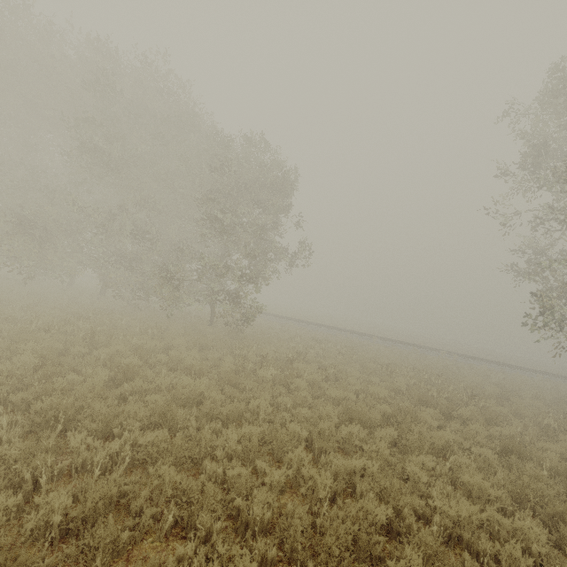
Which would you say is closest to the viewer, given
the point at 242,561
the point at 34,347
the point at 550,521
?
the point at 242,561

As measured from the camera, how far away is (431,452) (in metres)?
6.95

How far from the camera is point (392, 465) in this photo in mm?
6391

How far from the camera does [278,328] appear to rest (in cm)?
2427

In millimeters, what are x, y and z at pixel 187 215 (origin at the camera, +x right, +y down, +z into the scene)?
(-6273, -4423, 18500)

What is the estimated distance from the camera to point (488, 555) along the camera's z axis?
418 centimetres

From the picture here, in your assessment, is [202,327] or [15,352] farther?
[202,327]

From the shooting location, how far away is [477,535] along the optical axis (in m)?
4.43

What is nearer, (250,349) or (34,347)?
(34,347)

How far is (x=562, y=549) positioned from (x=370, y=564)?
3.73 m

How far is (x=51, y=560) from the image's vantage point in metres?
3.00

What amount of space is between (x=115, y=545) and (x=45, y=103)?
2279 centimetres

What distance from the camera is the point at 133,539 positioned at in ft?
11.5

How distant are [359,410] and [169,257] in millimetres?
14469

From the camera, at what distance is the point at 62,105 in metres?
17.1

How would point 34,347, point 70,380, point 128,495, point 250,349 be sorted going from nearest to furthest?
point 128,495 < point 70,380 < point 34,347 < point 250,349

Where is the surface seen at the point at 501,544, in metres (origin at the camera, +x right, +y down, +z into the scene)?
(3.50, 4.18, 4.54)

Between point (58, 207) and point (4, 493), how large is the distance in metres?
20.0

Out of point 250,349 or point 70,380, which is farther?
point 250,349

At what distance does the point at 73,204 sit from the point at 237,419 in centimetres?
1303

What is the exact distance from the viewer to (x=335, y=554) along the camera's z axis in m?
3.29

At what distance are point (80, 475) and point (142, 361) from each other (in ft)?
14.3

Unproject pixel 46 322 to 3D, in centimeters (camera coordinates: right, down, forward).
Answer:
(-942, 153, 1127)
